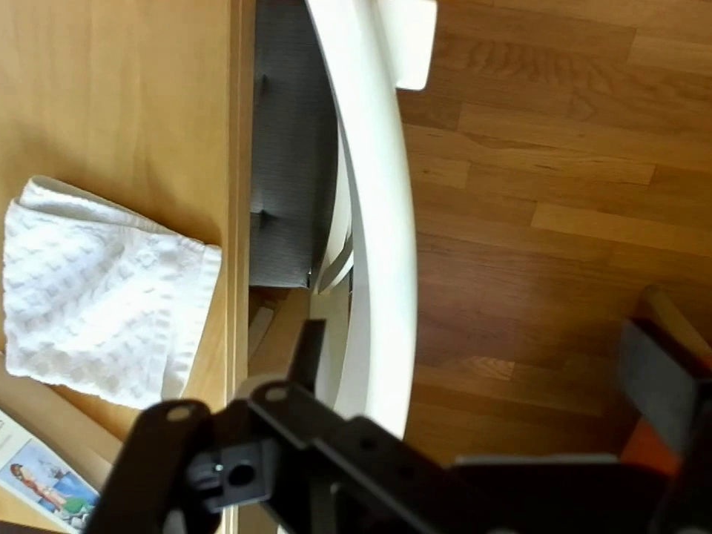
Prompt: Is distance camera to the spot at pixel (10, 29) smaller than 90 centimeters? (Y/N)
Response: Y

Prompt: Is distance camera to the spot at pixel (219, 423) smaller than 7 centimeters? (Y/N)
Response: N

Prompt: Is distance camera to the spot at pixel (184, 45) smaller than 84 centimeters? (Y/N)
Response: Y

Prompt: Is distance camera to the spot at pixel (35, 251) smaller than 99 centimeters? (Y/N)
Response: Y

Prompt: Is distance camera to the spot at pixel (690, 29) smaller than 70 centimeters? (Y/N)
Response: N

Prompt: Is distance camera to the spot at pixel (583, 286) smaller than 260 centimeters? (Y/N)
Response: Y

